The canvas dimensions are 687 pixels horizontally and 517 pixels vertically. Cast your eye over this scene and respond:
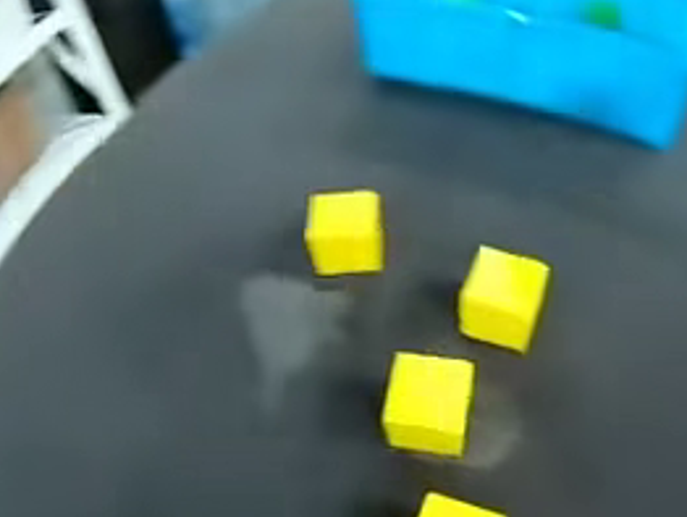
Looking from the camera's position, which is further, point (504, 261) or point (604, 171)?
point (604, 171)

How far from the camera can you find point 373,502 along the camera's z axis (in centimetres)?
21.0

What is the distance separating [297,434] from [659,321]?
182mm

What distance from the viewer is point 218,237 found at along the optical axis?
32.3 cm

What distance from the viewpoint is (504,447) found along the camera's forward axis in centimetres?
21.4

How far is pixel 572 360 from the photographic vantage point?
0.23 metres

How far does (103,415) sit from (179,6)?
5.726ft

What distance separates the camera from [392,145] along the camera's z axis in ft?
1.14

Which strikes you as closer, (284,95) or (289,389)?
(289,389)

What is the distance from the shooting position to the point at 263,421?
0.24 m

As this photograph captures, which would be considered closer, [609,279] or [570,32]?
[609,279]

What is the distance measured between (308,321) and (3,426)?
19.5cm

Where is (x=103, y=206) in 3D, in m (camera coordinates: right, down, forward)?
(-0.171, -0.046, 0.370)

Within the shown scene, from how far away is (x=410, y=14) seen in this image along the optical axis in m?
0.34

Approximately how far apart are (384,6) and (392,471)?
288 mm

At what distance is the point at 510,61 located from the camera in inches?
13.01

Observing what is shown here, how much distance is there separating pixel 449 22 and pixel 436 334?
0.675ft

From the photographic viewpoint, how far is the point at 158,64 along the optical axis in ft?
5.66

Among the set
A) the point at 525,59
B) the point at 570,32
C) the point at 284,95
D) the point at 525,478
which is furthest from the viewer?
the point at 284,95

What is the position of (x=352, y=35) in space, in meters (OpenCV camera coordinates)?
(-0.001, -0.196, 0.458)

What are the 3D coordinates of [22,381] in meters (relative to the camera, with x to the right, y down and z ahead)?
(-0.198, 0.058, 0.289)

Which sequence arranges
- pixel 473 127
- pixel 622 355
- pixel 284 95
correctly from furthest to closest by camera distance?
pixel 284 95
pixel 473 127
pixel 622 355

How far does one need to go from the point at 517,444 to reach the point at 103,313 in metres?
0.24
